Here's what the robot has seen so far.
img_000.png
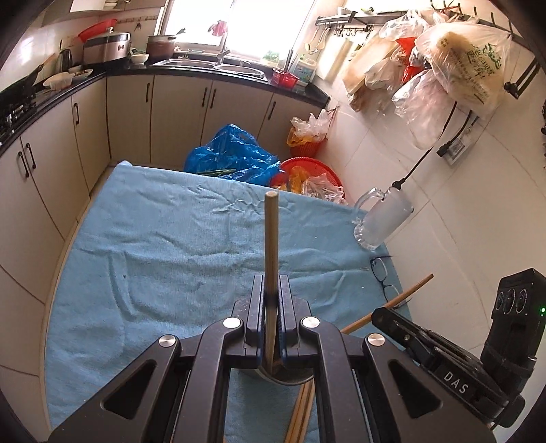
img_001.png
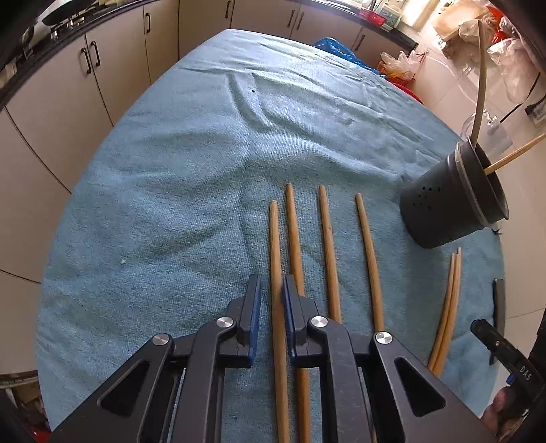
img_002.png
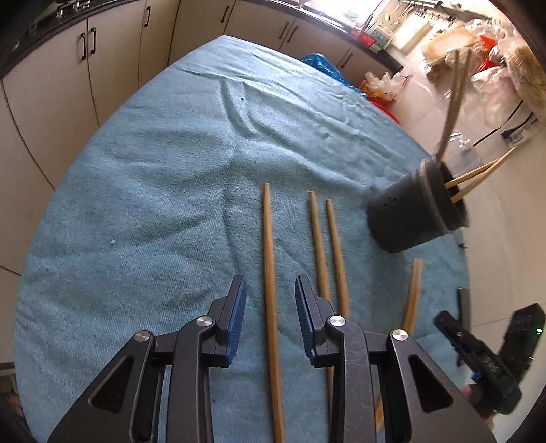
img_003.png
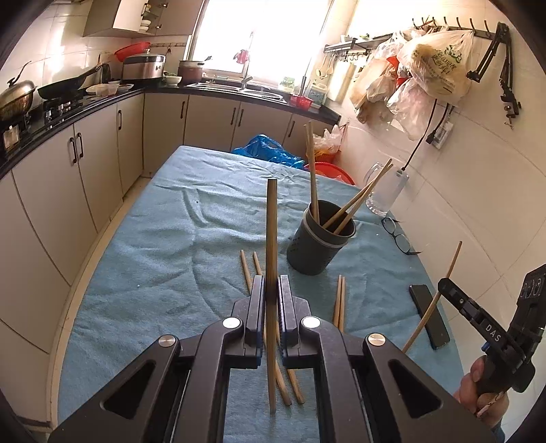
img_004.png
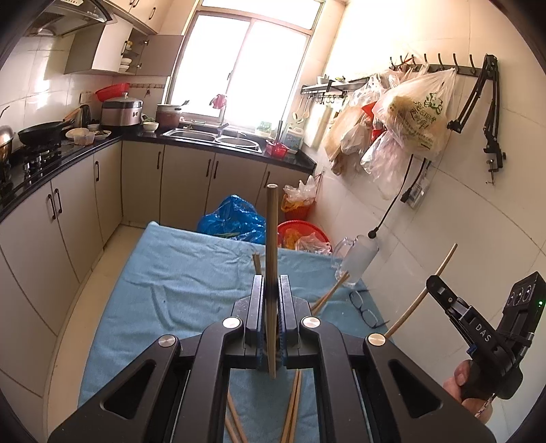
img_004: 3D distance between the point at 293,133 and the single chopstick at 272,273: 1.813 meters
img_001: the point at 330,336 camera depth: 0.069 meters
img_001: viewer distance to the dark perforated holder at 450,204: 0.126 meters
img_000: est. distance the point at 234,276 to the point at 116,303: 0.194 meters
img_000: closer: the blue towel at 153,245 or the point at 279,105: the blue towel at 153,245
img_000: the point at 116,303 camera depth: 0.224 meters
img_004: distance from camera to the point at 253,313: 0.085 meters
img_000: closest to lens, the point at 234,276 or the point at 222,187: the point at 234,276
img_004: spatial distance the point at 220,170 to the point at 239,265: 1.011 meters
